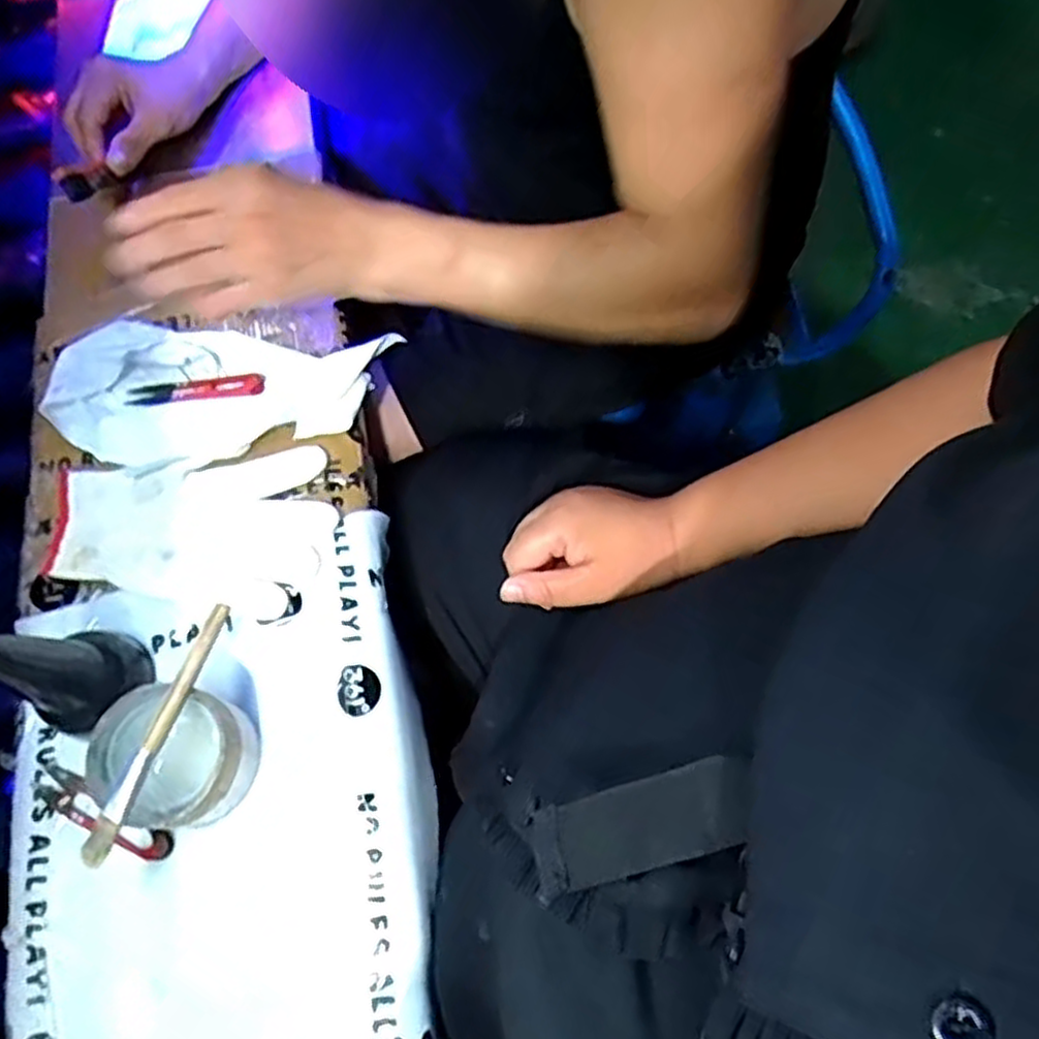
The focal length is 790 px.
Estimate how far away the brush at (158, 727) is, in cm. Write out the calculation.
Edge pixels: (220, 604), (87, 867)
Physical size across the line of sight ≈ 17.2 cm
Size in the image = √((220 − 87)² + (867 − 604)²) = 295 px
Distance from the camera = focal length × physical size ÷ size in the image = 790 × 17.2 ÷ 295 = 46.1 cm
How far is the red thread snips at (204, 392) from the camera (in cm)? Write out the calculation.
Edge pixels: (128, 397), (265, 383)
Physical size across the line of sight ≈ 10.6 cm
Size in the image = √((265 − 128)² + (397 − 383)²) = 138 px
Distance from the camera = focal length × physical size ÷ size in the image = 790 × 10.6 ÷ 138 = 60.7 cm
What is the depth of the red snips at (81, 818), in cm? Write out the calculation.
Edge pixels: (42, 783), (169, 855)
Physical size across the line of sight ≈ 9.3 cm
Size in the image = √((169 − 42)² + (855 − 783)²) = 146 px
Distance from the camera = focal length × physical size ÷ size in the image = 790 × 9.3 ÷ 146 = 50.3 cm
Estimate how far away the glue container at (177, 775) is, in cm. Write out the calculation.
Edge pixels: (86, 754), (261, 754)
Physical size across the line of sight ≈ 10.8 cm
Size in the image = 261 − 86 = 175 px
Distance from the camera = focal length × physical size ÷ size in the image = 790 × 10.8 ÷ 175 = 48.8 cm
